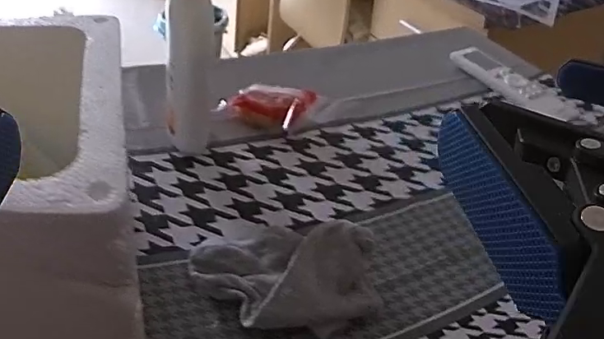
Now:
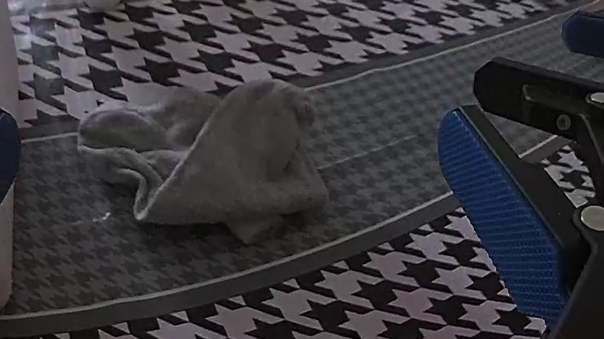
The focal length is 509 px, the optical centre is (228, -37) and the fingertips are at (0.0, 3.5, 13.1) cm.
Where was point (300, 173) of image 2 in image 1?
[362, 288]
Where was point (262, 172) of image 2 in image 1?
[335, 289]
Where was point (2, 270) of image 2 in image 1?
out of view
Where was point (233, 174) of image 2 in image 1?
[314, 291]
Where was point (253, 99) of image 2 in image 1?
[327, 235]
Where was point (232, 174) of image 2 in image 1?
[313, 291]
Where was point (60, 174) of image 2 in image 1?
[175, 292]
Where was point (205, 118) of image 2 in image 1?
[292, 251]
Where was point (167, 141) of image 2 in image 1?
[261, 267]
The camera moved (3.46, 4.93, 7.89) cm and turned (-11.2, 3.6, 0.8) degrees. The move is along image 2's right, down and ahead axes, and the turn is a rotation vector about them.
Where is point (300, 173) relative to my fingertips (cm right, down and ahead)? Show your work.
Same point in image 1: (362, 288)
Lens distortion: too large to triangulate
Estimated depth ~ 22.7 cm
Right of the camera ~ 3.5 cm
Down from the camera ~ 10.0 cm
From the fingertips = (right, down, depth) - fingertips = (3.5, 10.0, 22.7) - (0.0, 3.5, 13.1) = (3.5, 6.5, 9.6) cm
Between the fingers? no
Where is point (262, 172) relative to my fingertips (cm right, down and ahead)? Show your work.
Same point in image 1: (335, 289)
Lens distortion: too large to triangulate
Estimated depth ~ 22.0 cm
Right of the camera ~ 1.6 cm
Down from the camera ~ 9.6 cm
From the fingertips = (right, down, depth) - fingertips = (1.6, 9.6, 22.0) - (0.0, 3.5, 13.1) = (1.6, 6.1, 8.9) cm
Between the fingers? no
